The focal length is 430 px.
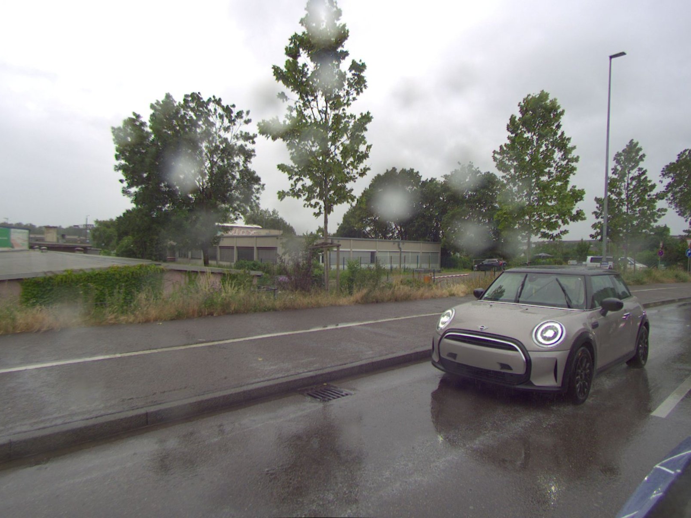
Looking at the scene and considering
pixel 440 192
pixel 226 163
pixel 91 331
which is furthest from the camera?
pixel 440 192

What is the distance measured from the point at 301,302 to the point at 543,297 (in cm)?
588

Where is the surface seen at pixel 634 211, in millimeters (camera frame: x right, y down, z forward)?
(18771, -3000, 28829)

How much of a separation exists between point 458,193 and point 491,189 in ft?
15.6

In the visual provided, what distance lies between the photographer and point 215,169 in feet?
122

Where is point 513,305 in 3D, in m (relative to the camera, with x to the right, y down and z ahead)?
(2.03, 0.54, 5.34)

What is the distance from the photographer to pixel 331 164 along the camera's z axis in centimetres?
1298

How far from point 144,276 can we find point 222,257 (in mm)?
38613

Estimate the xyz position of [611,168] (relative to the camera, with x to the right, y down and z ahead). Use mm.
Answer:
(14482, -4760, 24109)

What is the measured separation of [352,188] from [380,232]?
216 feet

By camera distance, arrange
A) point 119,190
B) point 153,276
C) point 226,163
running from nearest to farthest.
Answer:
1. point 153,276
2. point 119,190
3. point 226,163

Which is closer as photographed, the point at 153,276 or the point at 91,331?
the point at 91,331

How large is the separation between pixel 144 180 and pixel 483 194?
1794 inches

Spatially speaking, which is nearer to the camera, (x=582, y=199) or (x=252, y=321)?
(x=252, y=321)

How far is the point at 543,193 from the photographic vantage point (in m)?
19.0

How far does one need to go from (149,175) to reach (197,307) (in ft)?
83.7

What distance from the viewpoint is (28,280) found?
15.7 m

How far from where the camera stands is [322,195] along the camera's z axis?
12248 mm

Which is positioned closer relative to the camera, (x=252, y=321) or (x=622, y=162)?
(x=252, y=321)

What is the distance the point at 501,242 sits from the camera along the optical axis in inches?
2504

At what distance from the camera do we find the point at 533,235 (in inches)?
797

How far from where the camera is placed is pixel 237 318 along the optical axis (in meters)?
8.46

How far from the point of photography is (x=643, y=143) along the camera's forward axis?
27097mm
